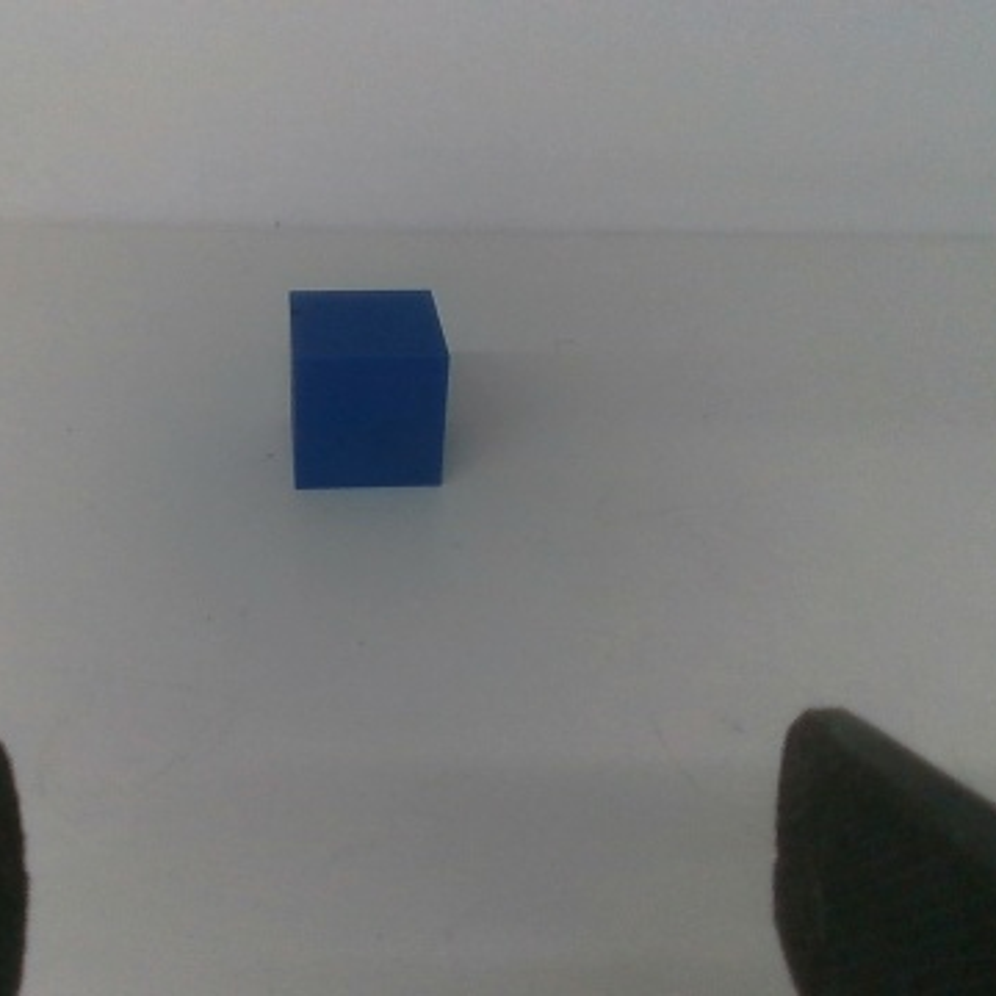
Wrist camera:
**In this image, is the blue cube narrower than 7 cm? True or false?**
true

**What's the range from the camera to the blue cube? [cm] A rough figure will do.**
41

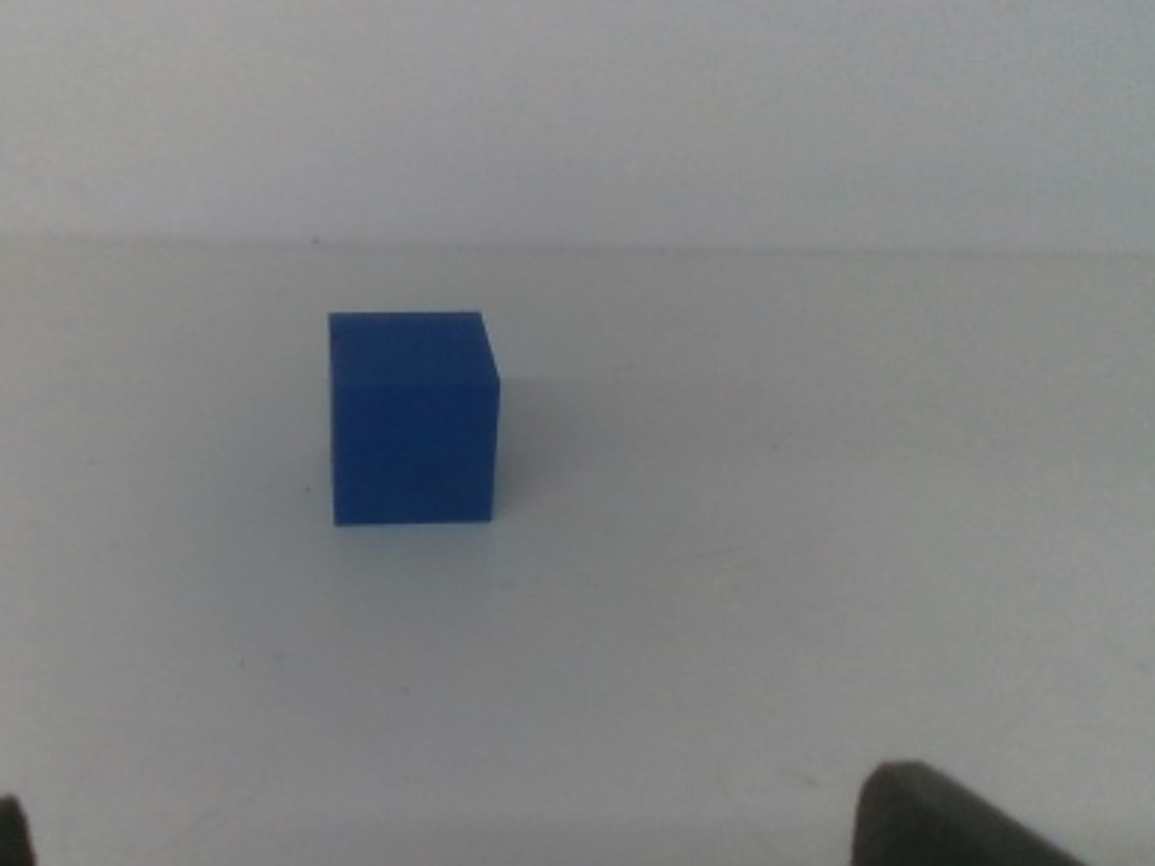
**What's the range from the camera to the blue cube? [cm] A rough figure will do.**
41

